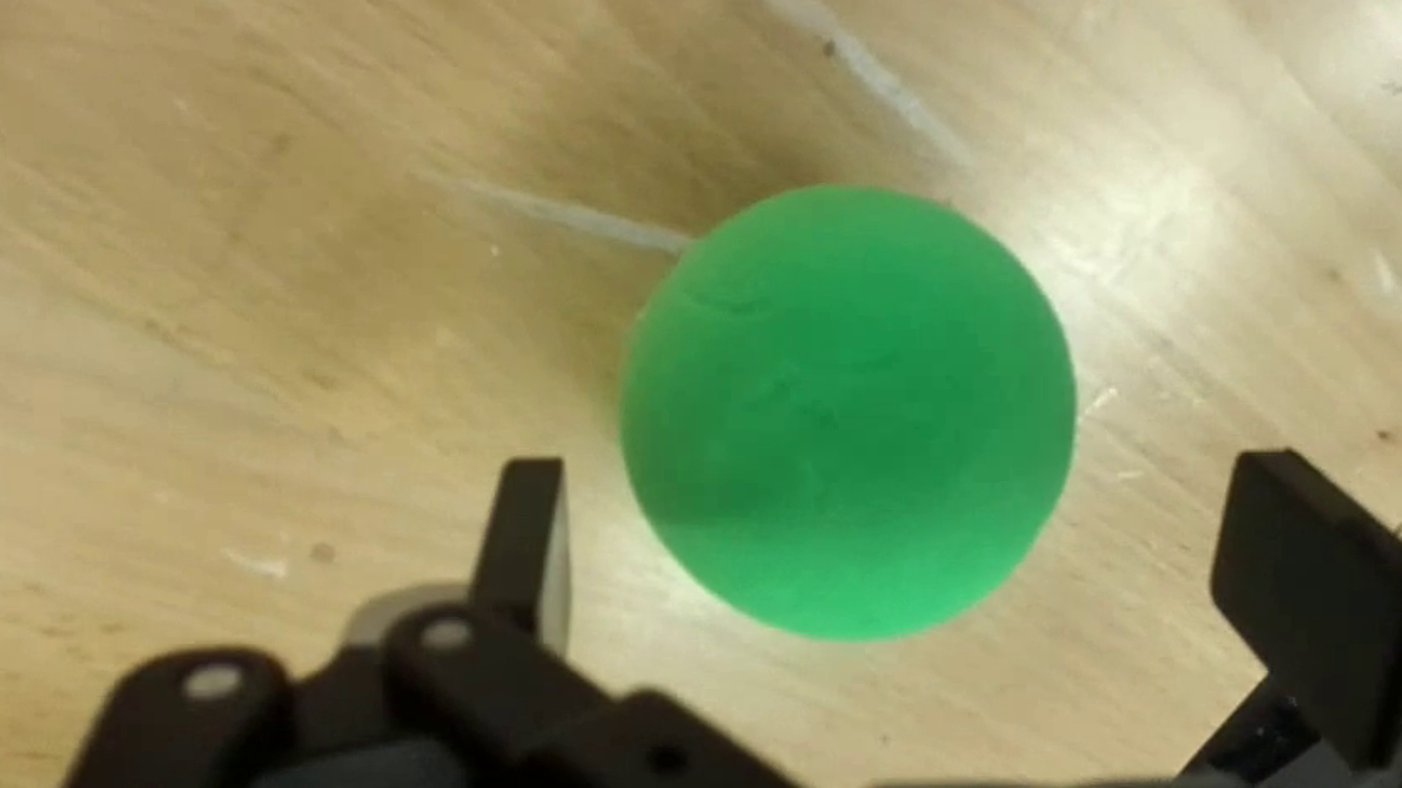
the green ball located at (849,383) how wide 57 mm
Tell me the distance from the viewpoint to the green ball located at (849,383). 147 mm
